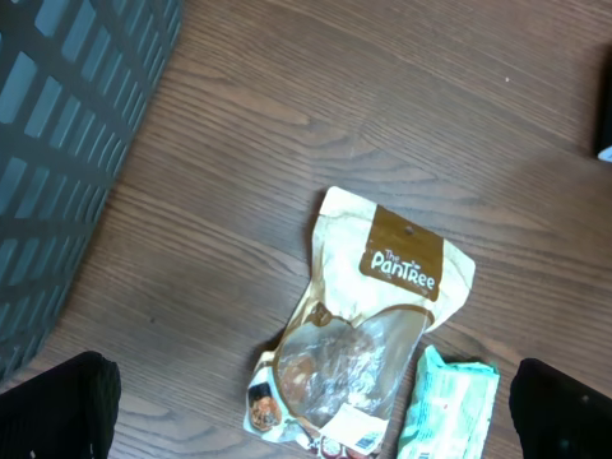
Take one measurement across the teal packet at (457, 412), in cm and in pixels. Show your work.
Physical size ≈ 7.4 cm
Opposite edges: (410, 401), (489, 421)
Size in pixels = √((489 - 410)² + (421 - 401)²) = 81 px
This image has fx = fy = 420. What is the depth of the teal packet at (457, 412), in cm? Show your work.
Depth = focal length × physical size / size in pixels = 420 × 7.4 / 81 = 38.4 cm
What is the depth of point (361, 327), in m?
0.338
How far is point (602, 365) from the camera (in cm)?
40.7
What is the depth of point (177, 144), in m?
0.360
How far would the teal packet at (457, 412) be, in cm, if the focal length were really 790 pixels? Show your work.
Depth = focal length × physical size / size in pixels = 790 × 7.4 / 81 = 72.2 cm
